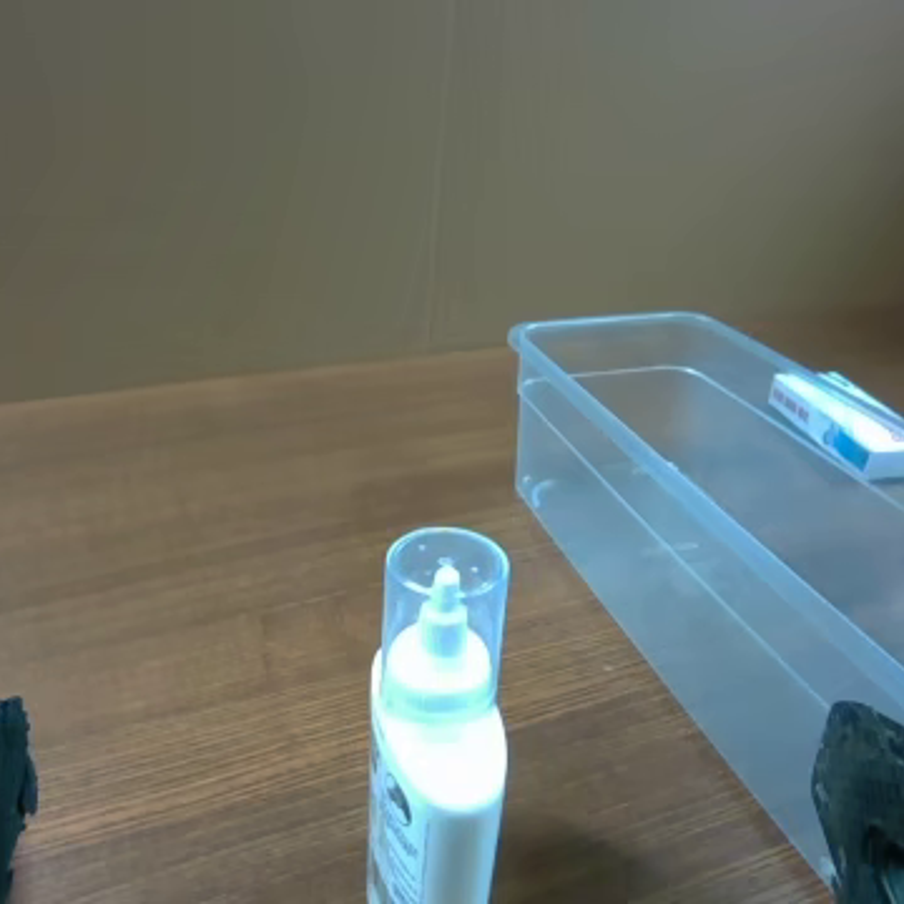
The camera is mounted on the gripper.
Along where the gripper points, the separation between its tips and the bottle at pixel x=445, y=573 is 88 millimetres.
The left/right displacement of the bottle relative to the tool tip is 4 millimetres to the right.
